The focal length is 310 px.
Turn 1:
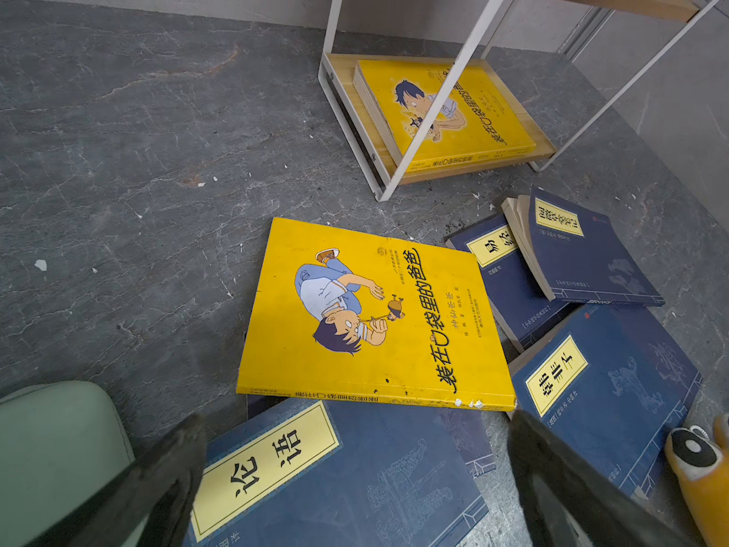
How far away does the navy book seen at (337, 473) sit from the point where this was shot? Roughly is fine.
207 millimetres

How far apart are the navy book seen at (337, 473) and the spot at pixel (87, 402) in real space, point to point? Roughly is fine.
155 millimetres

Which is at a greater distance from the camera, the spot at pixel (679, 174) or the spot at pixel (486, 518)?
the spot at pixel (679, 174)

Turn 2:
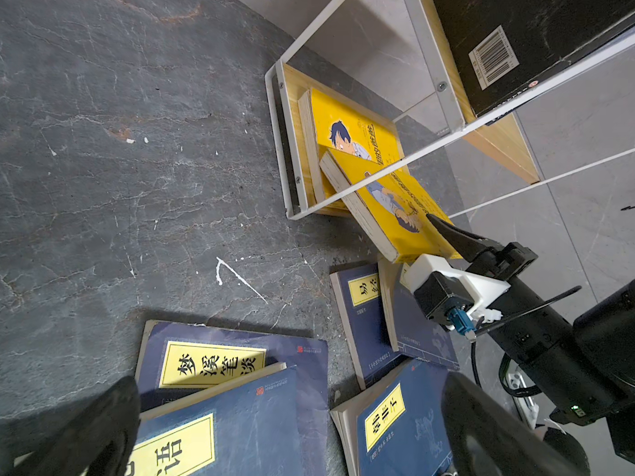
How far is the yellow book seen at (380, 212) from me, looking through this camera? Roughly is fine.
326 millimetres

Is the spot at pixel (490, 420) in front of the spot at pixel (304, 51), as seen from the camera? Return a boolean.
true

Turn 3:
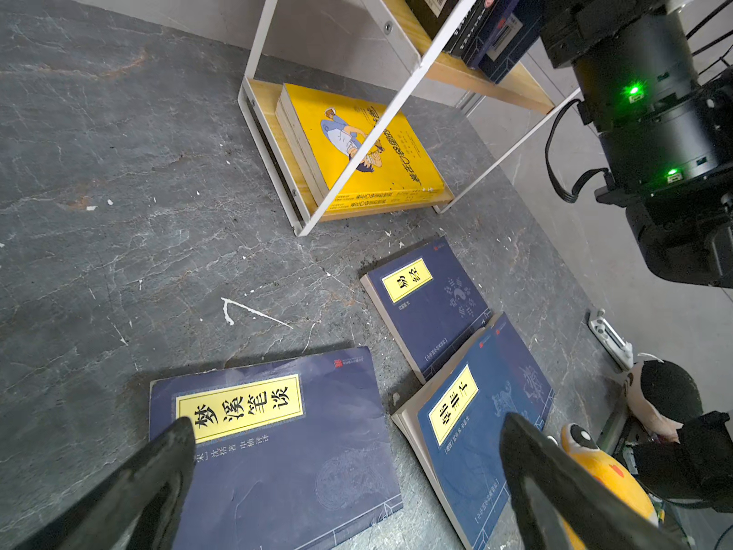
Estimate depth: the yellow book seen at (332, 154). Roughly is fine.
339 millimetres

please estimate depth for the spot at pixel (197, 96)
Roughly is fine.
355 millimetres

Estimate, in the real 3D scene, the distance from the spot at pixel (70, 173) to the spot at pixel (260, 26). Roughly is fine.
236 millimetres

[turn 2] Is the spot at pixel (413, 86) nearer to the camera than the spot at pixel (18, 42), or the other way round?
the spot at pixel (18, 42)

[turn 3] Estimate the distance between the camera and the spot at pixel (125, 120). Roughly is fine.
289 millimetres

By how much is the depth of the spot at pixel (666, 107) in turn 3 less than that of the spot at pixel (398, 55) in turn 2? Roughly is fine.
411 millimetres

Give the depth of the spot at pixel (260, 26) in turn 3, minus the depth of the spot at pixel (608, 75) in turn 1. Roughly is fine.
-376 millimetres

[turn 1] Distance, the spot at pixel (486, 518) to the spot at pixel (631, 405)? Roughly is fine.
182 millimetres

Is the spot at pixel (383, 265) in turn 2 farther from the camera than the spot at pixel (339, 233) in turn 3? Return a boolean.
true

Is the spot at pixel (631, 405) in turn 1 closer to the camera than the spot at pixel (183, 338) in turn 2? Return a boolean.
false

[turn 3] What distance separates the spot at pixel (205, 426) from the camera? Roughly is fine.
210 millimetres

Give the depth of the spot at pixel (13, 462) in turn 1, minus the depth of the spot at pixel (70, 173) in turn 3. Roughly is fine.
-90 millimetres

